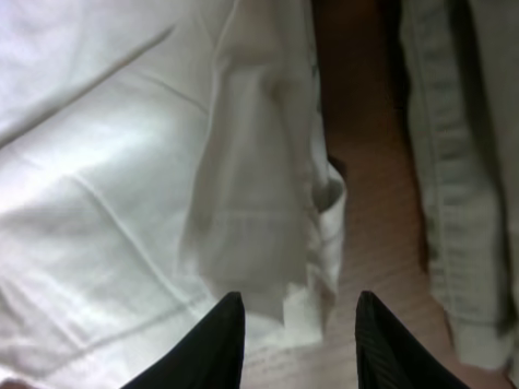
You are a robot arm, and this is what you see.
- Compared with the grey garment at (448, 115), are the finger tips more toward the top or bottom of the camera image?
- The finger tips are nearer the bottom of the camera image than the grey garment at (448, 115).
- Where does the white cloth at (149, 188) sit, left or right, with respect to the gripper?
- The white cloth at (149, 188)? left.
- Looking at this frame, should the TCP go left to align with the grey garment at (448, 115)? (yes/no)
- no
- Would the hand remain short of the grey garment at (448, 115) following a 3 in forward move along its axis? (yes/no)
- no
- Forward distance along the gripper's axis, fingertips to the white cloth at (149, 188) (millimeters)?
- Roughly 70 mm ahead of the tips.
